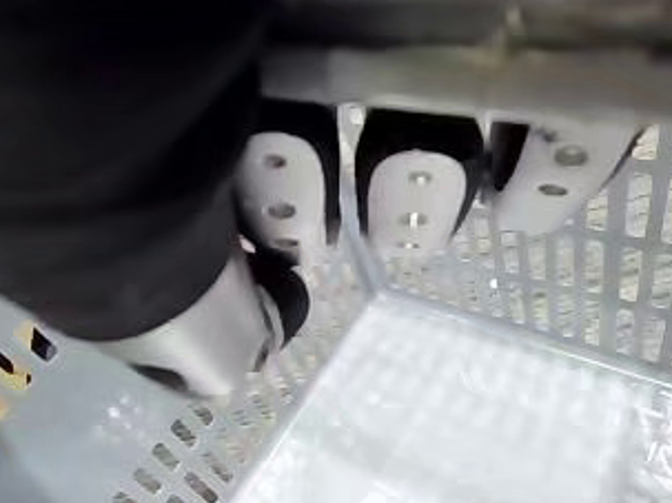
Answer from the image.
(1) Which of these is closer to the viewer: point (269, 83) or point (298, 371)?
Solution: point (269, 83)
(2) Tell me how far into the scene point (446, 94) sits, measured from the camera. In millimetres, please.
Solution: roughly 69 millimeters
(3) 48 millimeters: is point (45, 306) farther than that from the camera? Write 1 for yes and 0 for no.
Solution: 1
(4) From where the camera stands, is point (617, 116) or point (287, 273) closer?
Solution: point (617, 116)
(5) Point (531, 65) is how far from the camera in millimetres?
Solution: roughly 62 millimeters
